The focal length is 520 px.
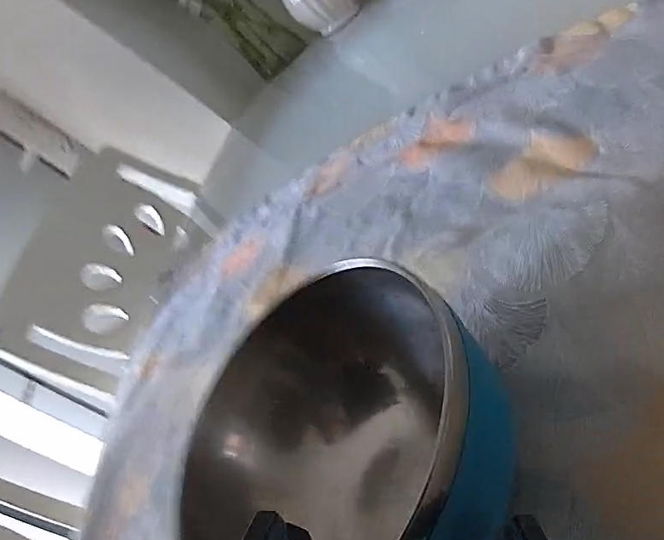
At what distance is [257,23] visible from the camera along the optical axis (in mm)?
785

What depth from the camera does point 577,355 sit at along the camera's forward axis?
0.162 meters

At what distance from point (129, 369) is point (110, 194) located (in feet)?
1.092

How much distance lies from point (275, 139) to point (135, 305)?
28.6 cm

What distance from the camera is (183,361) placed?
1.333 ft

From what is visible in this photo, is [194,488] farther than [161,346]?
No

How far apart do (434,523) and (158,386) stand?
1.187 ft

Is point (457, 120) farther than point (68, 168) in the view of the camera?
No

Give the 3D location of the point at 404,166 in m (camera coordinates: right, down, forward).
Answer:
(0.044, -0.067, 0.328)

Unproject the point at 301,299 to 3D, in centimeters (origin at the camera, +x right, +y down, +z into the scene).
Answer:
(-1.1, 1.1, 19.0)

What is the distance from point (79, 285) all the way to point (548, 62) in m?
0.599

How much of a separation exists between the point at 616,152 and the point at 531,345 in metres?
0.102

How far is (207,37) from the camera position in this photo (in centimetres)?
80.1

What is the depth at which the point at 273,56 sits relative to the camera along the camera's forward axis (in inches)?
32.29

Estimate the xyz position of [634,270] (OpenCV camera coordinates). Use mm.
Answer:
(105, -5, 164)

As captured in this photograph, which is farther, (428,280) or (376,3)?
(376,3)

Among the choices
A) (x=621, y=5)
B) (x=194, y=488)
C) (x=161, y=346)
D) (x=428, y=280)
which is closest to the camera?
(x=194, y=488)

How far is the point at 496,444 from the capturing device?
12.0 centimetres

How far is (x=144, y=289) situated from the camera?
688mm

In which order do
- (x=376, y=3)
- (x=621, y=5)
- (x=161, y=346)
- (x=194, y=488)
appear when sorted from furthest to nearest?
1. (x=376, y=3)
2. (x=161, y=346)
3. (x=621, y=5)
4. (x=194, y=488)

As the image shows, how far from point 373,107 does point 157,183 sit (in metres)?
0.460

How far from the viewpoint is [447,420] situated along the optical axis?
112mm

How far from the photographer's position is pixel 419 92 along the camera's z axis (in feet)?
1.279
